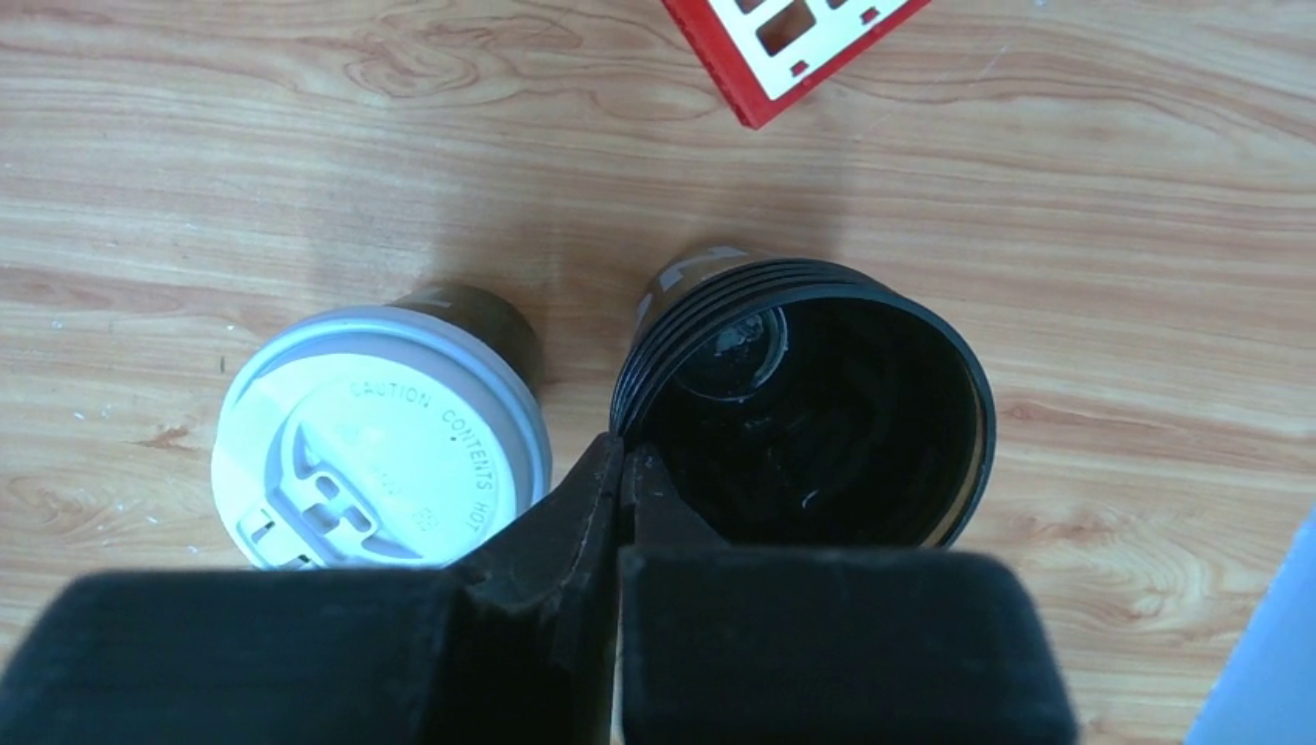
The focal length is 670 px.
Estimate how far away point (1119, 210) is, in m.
0.250
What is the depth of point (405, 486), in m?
0.175
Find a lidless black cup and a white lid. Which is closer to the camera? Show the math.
Lidless black cup: at (801, 391), depth ≈ 21.5 cm
White lid: at (380, 458), depth ≈ 17.2 cm
Comparison: 17.2 < 21.5
Answer: white lid
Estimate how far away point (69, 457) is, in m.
0.286
